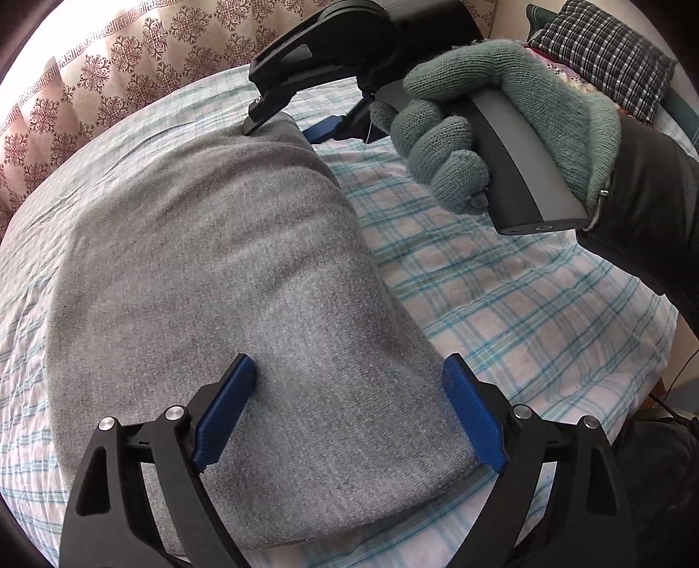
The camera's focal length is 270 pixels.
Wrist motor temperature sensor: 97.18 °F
(1) What's the distance to the plaid bed sheet located at (503, 314) from the camera position? [metres] Roughly is fine. Digits only.
Solution: 0.15
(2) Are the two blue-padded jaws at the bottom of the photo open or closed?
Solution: The two jaws are open, with a wide gap between them.
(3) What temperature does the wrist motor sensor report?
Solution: 97.18 °F
(4) what is distance of the spot at (118, 344) to the camera
[metres] Roughly is fine. Digits only.
Solution: 0.11
(5) What's the depth to the spot located at (227, 280)? [metres] Roughly is fine. Digits only.
Solution: 0.13
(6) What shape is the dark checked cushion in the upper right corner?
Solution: The cushion looks roughly square.
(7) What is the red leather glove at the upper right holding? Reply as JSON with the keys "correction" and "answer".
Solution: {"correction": "The glove is not red leather; it is a grey-green knitted glove.", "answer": "It is holding a dark grey and black gripper device."}
